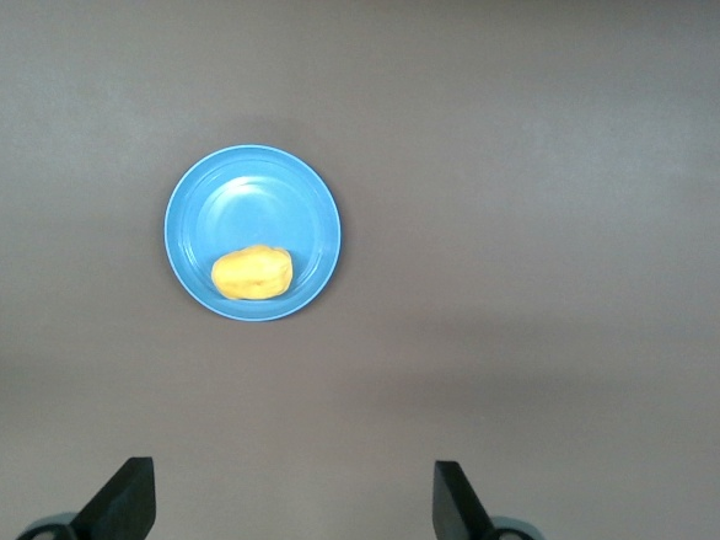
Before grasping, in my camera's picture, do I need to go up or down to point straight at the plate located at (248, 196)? Up
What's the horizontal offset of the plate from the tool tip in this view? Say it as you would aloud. Left: eight centimetres
